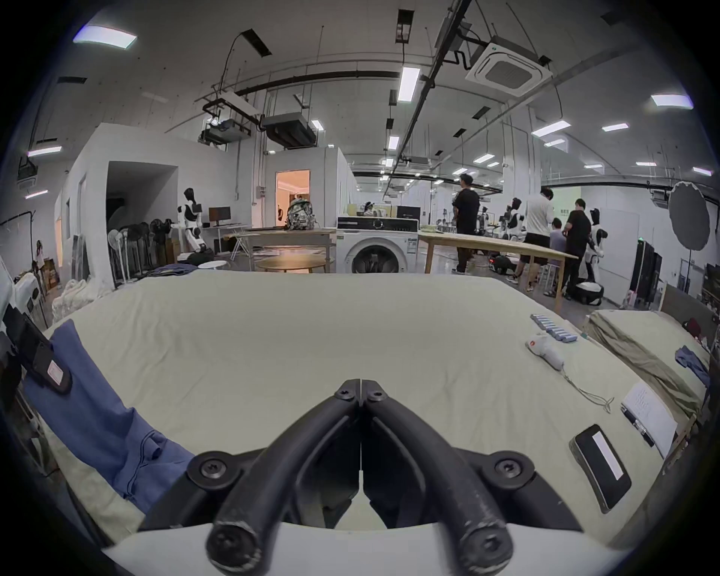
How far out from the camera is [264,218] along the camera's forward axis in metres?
6.178

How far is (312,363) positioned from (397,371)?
0.536 ft

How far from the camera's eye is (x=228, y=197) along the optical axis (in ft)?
16.917

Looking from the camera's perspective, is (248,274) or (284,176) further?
(284,176)

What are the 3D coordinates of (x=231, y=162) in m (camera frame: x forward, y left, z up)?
(4.894, 3.833, 3.759)

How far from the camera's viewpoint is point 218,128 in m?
3.594

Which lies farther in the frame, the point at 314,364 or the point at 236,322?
the point at 236,322

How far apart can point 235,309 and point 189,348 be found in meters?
0.229

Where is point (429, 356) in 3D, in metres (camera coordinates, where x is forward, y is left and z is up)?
(0.417, -0.147, -0.142)

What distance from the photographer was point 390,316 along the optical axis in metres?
0.598

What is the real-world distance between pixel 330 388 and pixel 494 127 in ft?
28.181

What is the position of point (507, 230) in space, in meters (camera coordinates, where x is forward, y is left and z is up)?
(3.527, -2.980, 1.160)

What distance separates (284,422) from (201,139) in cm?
697.1

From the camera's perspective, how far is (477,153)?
671.1 cm

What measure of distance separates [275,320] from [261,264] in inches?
57.50

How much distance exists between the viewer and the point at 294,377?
346mm

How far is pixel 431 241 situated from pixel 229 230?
219.55 inches

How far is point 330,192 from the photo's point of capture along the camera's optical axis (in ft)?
19.563

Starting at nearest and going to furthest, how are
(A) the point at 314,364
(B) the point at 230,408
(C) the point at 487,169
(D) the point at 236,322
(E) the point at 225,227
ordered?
(B) the point at 230,408 < (A) the point at 314,364 < (D) the point at 236,322 < (E) the point at 225,227 < (C) the point at 487,169

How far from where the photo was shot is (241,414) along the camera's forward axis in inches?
9.93

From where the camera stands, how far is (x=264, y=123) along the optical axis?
3986 mm

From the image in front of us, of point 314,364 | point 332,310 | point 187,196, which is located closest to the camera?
point 314,364

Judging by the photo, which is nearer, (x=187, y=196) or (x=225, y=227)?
(x=187, y=196)
